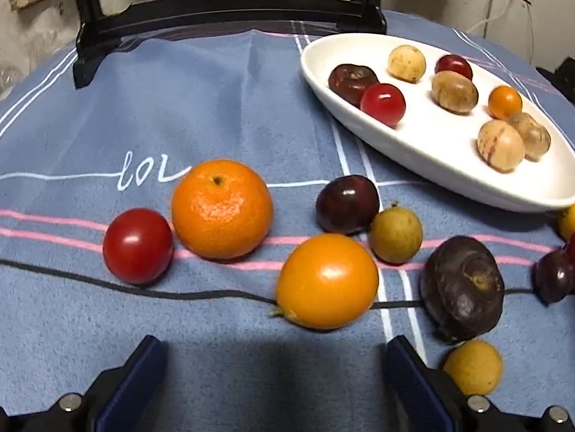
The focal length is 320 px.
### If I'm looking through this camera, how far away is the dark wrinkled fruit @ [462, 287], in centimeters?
11.2 cm

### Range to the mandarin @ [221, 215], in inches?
4.8 in

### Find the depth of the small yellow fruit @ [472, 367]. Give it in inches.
3.7 in

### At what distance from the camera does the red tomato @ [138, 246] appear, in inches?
4.6 in

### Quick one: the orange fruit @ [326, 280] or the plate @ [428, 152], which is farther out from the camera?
the plate

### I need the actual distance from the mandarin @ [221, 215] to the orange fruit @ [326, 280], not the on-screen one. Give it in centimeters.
4.8 cm

